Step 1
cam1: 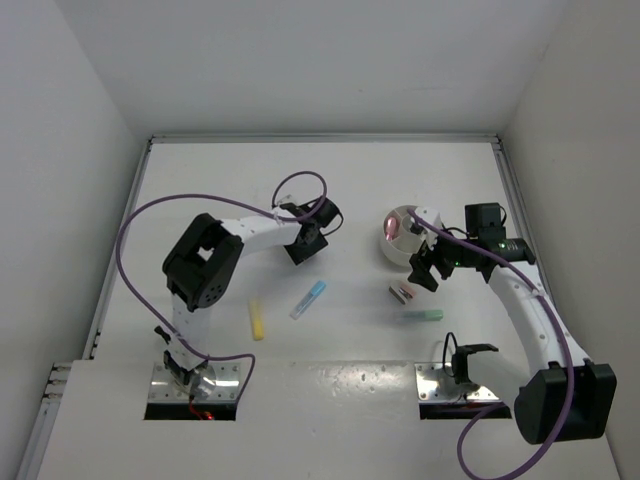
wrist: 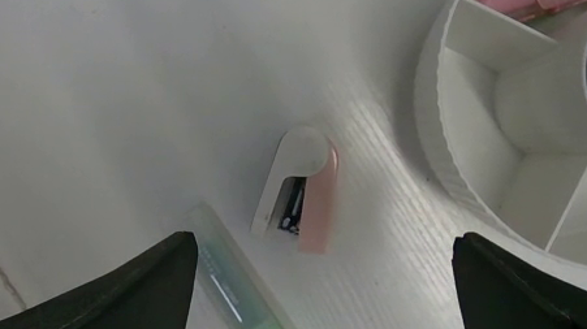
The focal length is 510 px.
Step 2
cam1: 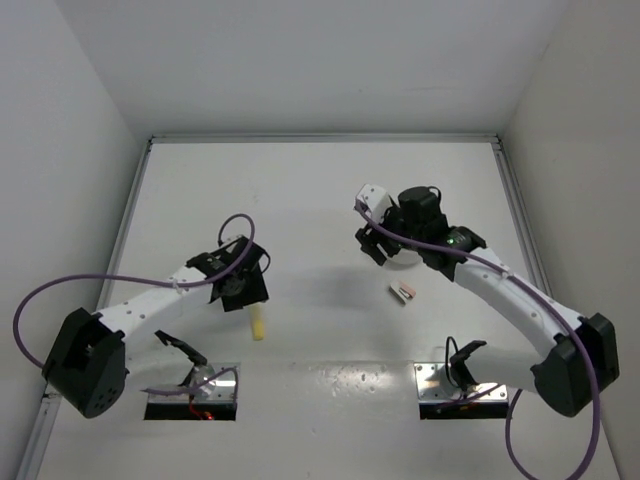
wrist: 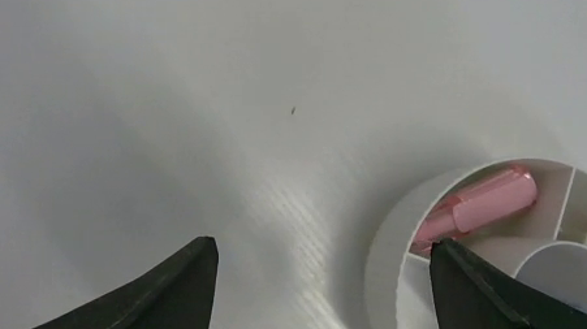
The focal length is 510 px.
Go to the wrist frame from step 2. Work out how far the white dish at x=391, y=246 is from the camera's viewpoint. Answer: Depth: 268 mm.
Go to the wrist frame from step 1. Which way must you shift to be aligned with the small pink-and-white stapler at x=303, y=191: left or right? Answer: Left, no doubt.
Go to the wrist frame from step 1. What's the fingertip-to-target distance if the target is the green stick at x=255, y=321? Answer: I estimate 157 mm.
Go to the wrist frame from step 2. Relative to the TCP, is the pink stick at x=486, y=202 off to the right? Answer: Yes
